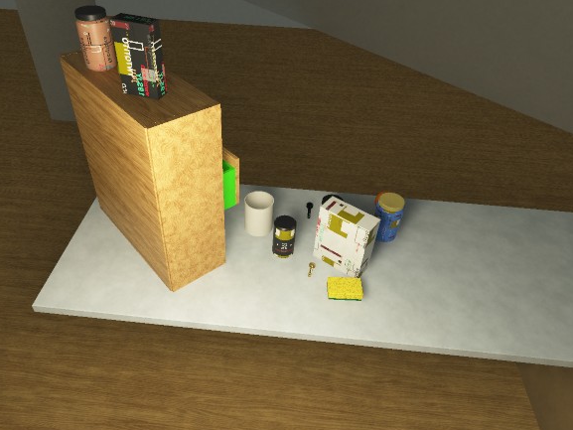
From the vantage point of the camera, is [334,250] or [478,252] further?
[478,252]

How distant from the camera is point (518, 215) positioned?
1596 millimetres

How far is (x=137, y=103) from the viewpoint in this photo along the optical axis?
977 millimetres

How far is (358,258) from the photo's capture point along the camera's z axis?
1.27 meters

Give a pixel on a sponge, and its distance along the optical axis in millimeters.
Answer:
(345, 288), 1261 millimeters

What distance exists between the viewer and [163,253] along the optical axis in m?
1.15

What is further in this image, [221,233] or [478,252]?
[478,252]

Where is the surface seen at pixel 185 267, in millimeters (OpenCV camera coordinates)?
(-277, 144, 1219)

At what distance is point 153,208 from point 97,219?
0.48 meters

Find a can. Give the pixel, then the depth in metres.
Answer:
[284,236], 1.305 metres

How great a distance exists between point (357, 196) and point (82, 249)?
0.93 m

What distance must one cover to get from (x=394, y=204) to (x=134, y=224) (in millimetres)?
761

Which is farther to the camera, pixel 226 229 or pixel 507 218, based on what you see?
pixel 507 218

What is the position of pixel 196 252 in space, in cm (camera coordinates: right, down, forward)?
(-24.6, 10.3, 121.7)

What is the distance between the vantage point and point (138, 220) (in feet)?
3.95

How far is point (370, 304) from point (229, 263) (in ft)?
1.38

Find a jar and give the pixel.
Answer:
[388, 215]

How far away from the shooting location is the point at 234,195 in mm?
1236

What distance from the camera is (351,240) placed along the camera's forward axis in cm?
125.4

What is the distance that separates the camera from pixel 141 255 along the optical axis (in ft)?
4.36
